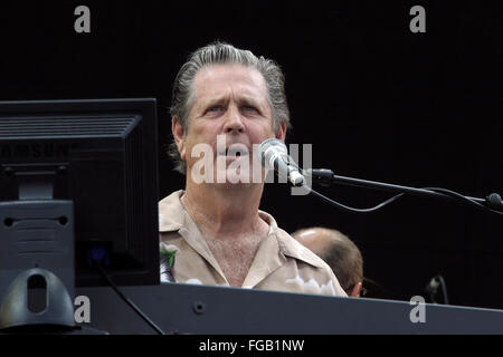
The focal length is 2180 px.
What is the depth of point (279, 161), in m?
4.289
